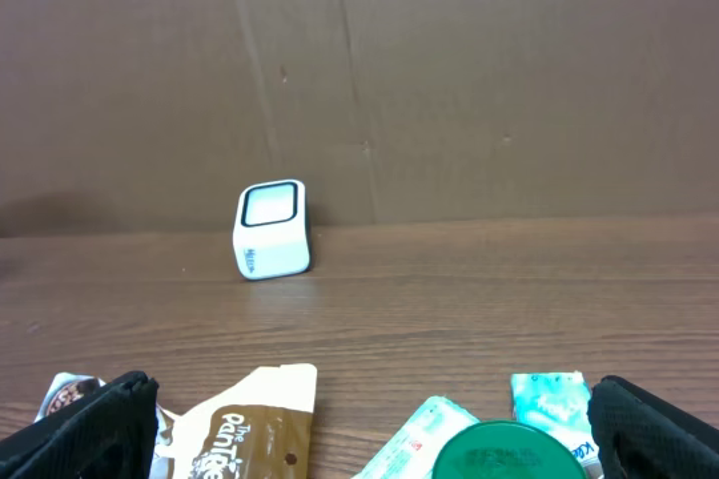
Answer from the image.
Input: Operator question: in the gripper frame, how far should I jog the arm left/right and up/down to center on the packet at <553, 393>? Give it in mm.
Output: right by 111 mm, then down by 142 mm
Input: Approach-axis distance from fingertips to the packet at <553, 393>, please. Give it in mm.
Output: 146 mm
